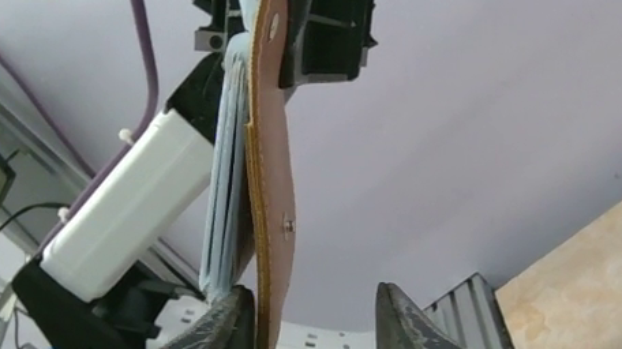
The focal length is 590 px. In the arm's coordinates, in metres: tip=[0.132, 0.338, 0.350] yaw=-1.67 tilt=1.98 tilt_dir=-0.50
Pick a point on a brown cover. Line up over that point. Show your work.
Brown cover: at (269, 152)
Where the gripper would land: (316, 295)
Gap right in the picture ≈ 0.015 m (measured parallel to the ground, though from here the point appears left of the landing spot)
Gap up in the picture ≈ 0.008 m
Picture right, in the arm's axes = (cos(yaw), sin(yaw)) = (cos(-1.67), sin(-1.67)) = (-0.099, -0.995)
Picture up, in the arm's axes = (-sin(yaw), cos(yaw)) = (0.995, -0.099)
Move = gap right * picture right + gap up * picture up = 0.015 * (-0.099, -0.995) + 0.008 * (0.995, -0.099) = (0.006, -0.016) m
Target = tip + move = (0.132, 0.338) + (0.006, -0.016) = (0.138, 0.322) m
Length of the move = sqrt(0.006^2 + (-0.016)^2) = 0.017 m
Lined up already (within 0.02 m)? 0.017 < 0.02, so yes
